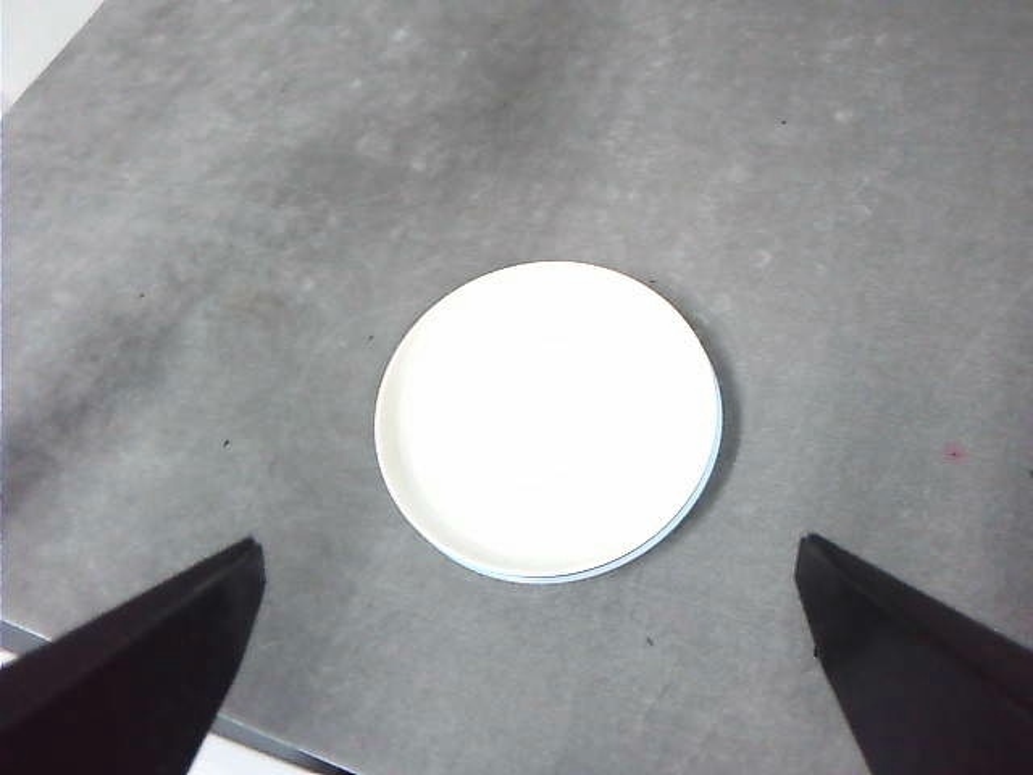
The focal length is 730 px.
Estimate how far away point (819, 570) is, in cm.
11.2
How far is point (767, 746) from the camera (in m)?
0.348
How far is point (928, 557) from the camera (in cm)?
37.3
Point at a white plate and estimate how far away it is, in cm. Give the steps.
Position in the image: (547, 418)
Endpoints: (375, 423), (722, 423)
Size in the image = 722 - 375 = 347 px
Physical size: about 21.1 cm
Depth = focal length * physical size / size in the image = 730 * 21.1 / 347 = 44.4 cm
